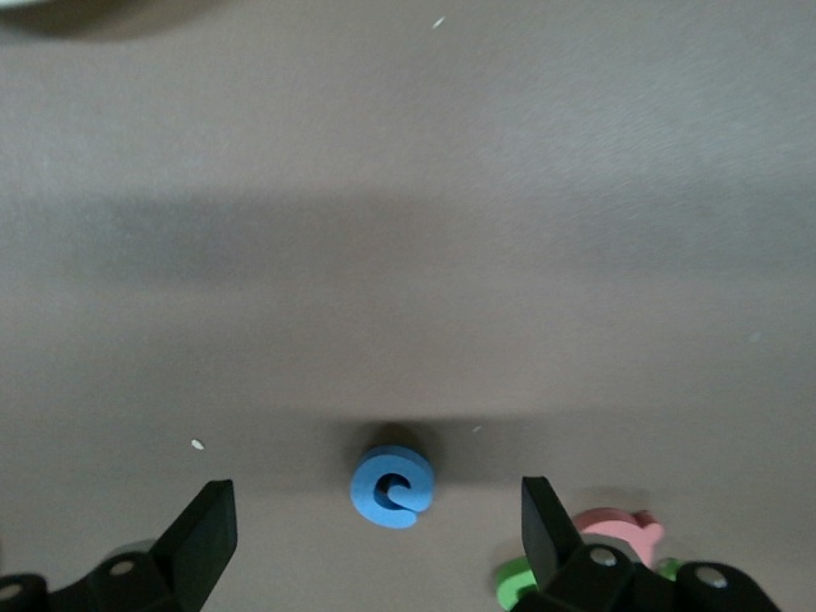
Relative to the end effector, the pink letter at (619, 529) falls on the right.
Measured in the wrist cam image, the pink letter at (619, 529)'s vertical distance from the end effector's aim line is 3.0 cm down.
For the fingertips to be even with the pink letter at (619, 529), the arm must advance 2.3 cm.
